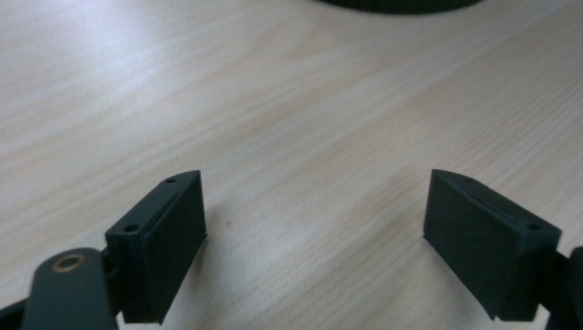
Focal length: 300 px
Question: Please report the distance between the lens and the point at (x=538, y=230).
(a) 37 mm (b) 60 mm
Answer: (b) 60 mm

Question: Depth of the point at (x=278, y=206) from the viewer?
(a) 69 mm (b) 113 mm (c) 42 mm
Answer: (b) 113 mm

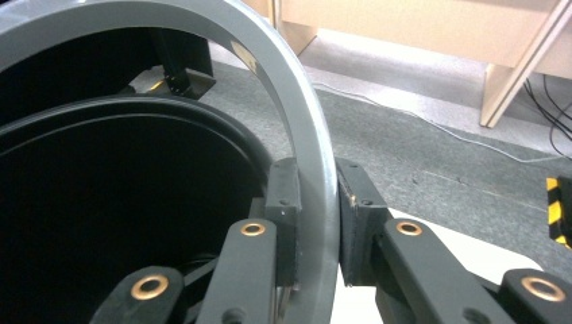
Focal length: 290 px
Question: Please report the distance between the lens and the point at (x=532, y=242).
(a) 2144 mm (b) 1090 mm
Answer: (b) 1090 mm

Question: Depth of the point at (x=426, y=142) from the viewer?
(a) 1426 mm (b) 2874 mm
Answer: (a) 1426 mm

